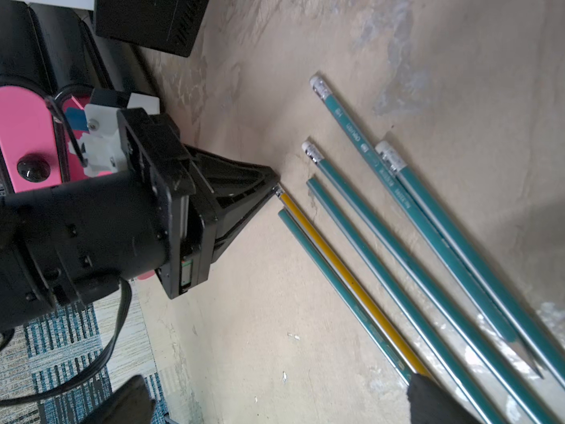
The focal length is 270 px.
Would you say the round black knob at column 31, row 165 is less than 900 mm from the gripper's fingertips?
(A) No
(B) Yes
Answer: (B) Yes
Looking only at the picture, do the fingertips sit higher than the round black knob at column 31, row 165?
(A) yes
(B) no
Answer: (B) no
